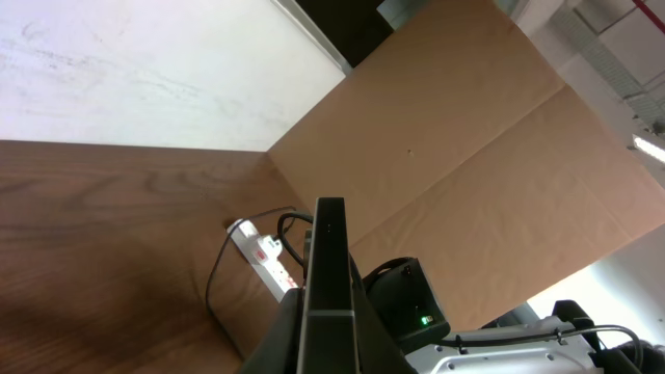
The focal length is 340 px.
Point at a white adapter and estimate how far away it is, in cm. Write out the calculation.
Location: (260, 248)
Edge pixels: (252, 265), (281, 243)
Size in pixels = √((281 − 252)² + (265 − 243)²) = 36 px
Real size ≈ 7.0 cm
Depth = focal length × real size / size in pixels = 340 × 7.0 / 36 = 66.1 cm
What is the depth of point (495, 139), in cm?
89.6
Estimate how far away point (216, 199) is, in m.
0.720
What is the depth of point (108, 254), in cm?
43.8
